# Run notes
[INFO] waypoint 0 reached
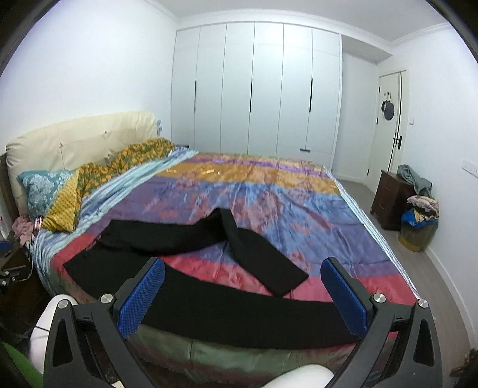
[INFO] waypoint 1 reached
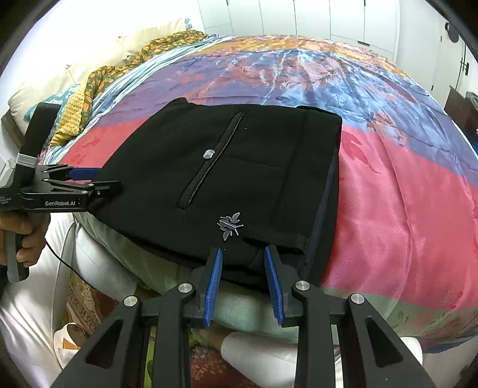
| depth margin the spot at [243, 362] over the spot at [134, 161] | 4.6 cm |
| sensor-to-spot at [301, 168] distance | 14.5 cm |
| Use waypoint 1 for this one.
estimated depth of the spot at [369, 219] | 14.6 cm |
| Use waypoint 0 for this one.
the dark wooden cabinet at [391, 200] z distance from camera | 143.0 cm |
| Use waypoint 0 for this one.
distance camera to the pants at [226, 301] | 40.6 cm |
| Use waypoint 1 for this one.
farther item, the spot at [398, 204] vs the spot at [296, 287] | The spot at [398, 204] |
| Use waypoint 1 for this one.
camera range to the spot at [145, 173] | 17.9 cm |
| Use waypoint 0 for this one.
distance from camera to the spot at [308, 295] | 43.4 cm |
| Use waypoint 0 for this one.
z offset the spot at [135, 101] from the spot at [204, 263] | 96.7 cm |
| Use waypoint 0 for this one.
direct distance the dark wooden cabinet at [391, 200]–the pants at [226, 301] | 190.3 cm |
